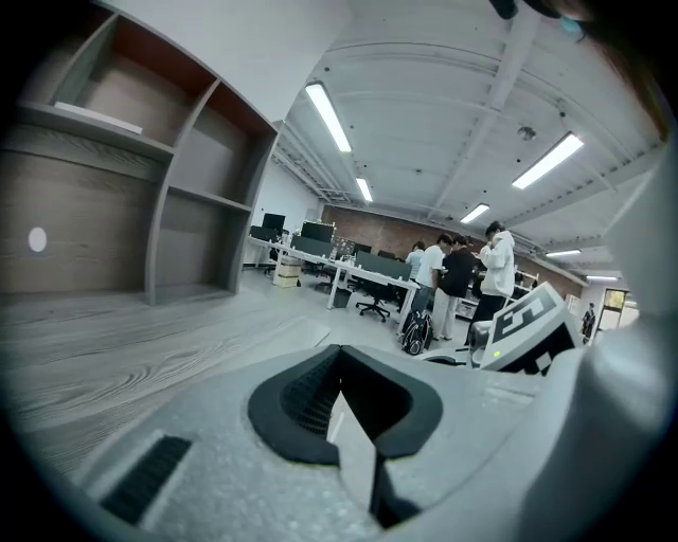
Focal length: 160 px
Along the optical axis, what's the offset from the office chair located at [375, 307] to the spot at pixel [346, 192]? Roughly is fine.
about 1.5 metres

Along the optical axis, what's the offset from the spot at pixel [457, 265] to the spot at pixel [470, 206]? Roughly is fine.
about 1.1 metres

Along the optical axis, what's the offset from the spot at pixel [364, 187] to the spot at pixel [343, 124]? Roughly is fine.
about -1.5 metres

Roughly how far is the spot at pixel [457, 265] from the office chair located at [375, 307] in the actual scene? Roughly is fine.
about 1.5 metres

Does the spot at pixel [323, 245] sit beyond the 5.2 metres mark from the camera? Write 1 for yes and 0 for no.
0

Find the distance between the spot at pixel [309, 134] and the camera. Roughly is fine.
about 2.4 metres

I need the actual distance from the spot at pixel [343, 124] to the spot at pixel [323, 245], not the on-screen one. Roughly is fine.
about 2.0 metres

